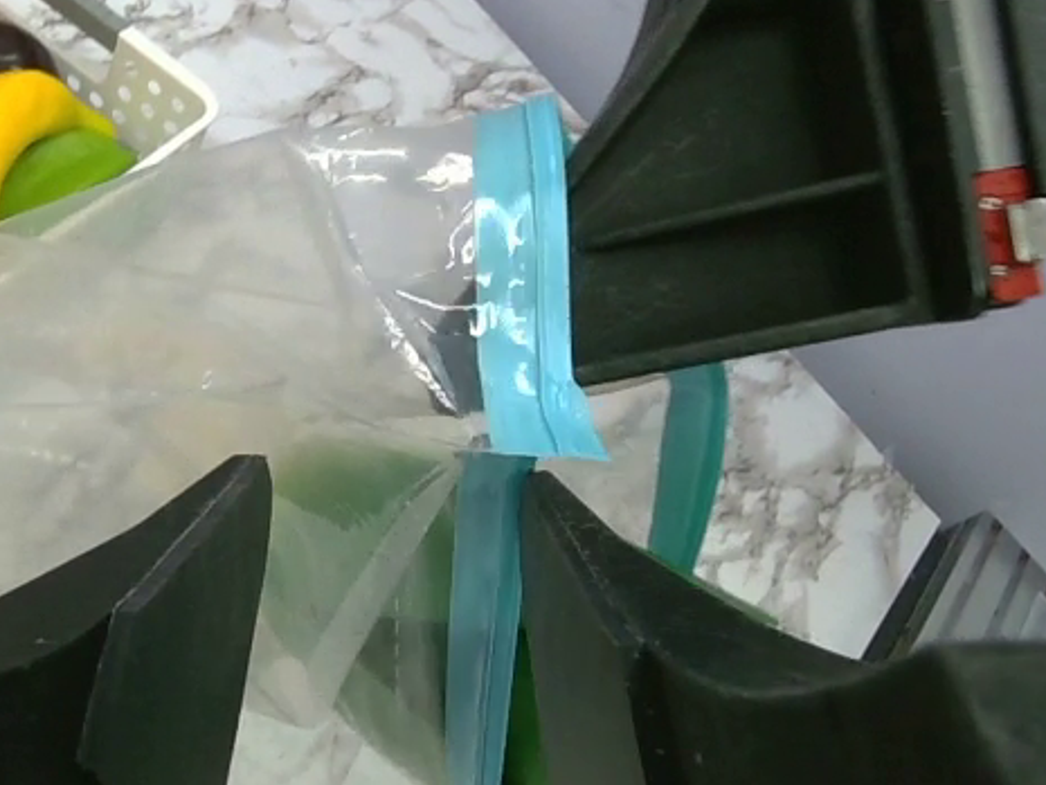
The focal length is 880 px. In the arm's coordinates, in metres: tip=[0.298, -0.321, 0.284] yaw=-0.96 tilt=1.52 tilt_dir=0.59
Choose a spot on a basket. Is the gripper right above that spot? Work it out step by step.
Basket: at (127, 57)
Going straight down, the gripper lands at: (372, 509)
Gap right in the image ≈ -0.077 m
Gap up in the image ≈ 0.319 m
Image right, in the arm's axes = (cos(yaw), sin(yaw)) = (cos(-0.96), sin(-0.96)) = (0.574, -0.819)
Image up, in the arm's axes = (-sin(yaw), cos(yaw)) = (0.819, 0.574)
Move = gap right × image right + gap up × image up = -0.077 × (0.574, -0.819) + 0.319 × (0.819, 0.574) = (0.217, 0.246) m
Target = tip + move = (0.298, -0.321) + (0.217, 0.246) = (0.515, -0.075) m
Distance to move = √(0.217² + 0.246²) = 0.328 m
Lined up (within 0.02 m)? 0.328 ≥ 0.02, so no
